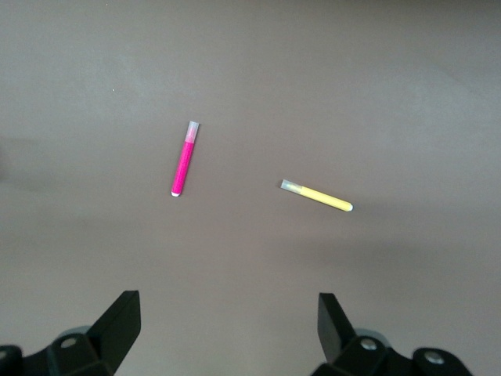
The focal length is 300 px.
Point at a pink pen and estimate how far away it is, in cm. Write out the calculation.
Pixel: (186, 150)
Edge pixels: (174, 196), (195, 122)
Apparent size = sqrt((195 - 174)^2 + (196 - 122)^2) = 77 px
Actual size ≈ 13.2 cm
Distance from the camera = focal length * actual size / apparent size = 300 * 13.2 / 77 = 51.4 cm
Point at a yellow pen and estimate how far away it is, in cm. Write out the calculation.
Pixel: (287, 186)
Edge pixels: (282, 183), (352, 208)
Apparent size = sqrt((352 - 282)^2 + (208 - 183)^2) = 74 px
Actual size ≈ 13.2 cm
Distance from the camera = focal length * actual size / apparent size = 300 * 13.2 / 74 = 53.5 cm
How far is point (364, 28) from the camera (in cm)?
49.1
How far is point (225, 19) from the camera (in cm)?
48.8
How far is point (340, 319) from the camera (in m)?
0.119
